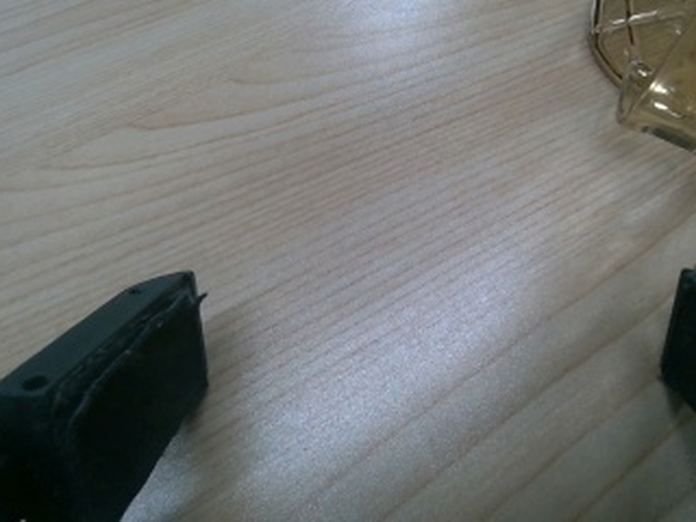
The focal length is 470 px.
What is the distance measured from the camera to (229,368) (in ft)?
0.331

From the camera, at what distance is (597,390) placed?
93mm

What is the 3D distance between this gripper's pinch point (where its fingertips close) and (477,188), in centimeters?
3.0

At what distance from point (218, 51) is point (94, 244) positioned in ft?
0.223

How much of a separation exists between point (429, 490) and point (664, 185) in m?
0.092

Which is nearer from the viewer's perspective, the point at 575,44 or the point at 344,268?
the point at 344,268

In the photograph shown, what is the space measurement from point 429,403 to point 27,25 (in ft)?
0.545

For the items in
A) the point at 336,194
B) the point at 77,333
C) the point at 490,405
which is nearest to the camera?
the point at 77,333

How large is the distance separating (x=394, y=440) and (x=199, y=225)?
0.068 m

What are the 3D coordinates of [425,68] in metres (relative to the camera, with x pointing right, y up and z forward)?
(0.022, 0.056, 0.135)

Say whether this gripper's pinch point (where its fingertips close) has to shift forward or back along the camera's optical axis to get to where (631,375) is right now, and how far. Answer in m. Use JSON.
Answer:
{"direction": "back", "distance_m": 0.019}

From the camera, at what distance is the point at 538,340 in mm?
98

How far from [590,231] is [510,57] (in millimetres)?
60

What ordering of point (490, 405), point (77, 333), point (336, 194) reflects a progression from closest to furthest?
point (77, 333) < point (490, 405) < point (336, 194)

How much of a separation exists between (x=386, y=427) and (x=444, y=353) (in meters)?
0.019

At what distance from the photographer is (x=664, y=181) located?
4.43 inches

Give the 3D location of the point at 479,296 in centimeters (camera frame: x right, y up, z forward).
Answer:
(2.9, -0.8, 10.3)

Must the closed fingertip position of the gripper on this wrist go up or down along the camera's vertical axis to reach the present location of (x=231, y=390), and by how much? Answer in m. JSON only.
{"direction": "down", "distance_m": 0.019}

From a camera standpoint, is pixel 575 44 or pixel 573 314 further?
pixel 575 44

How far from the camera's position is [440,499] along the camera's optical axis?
0.087 m

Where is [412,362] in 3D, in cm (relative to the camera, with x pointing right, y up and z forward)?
(1.4, -2.1, 9.8)

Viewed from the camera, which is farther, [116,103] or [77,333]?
[116,103]

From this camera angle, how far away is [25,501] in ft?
0.188

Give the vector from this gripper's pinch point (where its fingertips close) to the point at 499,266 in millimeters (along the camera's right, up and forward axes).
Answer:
(17, 6, -6)

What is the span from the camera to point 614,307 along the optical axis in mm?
100

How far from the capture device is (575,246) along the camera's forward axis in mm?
107

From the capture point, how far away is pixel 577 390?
9.3cm
